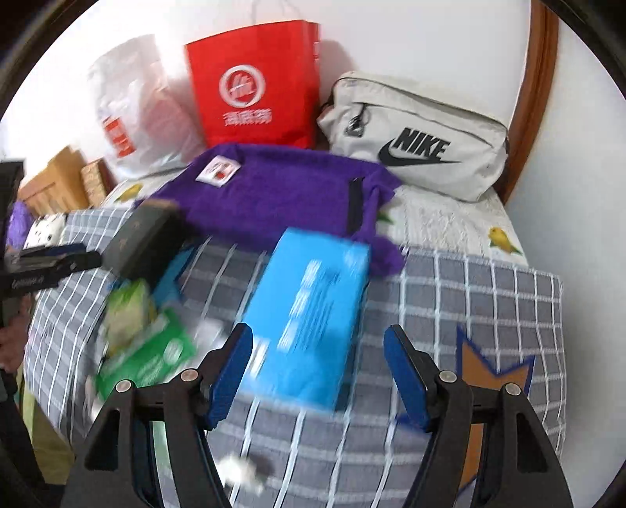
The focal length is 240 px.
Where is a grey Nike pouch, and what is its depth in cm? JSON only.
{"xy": [423, 145], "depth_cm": 32.8}
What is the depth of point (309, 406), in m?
0.145
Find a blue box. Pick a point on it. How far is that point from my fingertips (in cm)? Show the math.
Where the fingertips would meet: at (320, 332), depth ~ 12.9 cm
Blue box: at (309, 321), depth ~ 17.9 cm
Forward = object depth - fingertip depth = 17.9 - 12.9 = 5.0 cm
Right of the fingertips ~ -0.8 cm
Down from the fingertips ~ 0.5 cm
Total distance = sqrt(forward**2 + right**2 + down**2) = sqrt(5.0**2 + (-0.8)**2 + 0.5**2) = 5.1 cm
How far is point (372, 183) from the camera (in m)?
0.326
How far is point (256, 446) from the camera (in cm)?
16.5
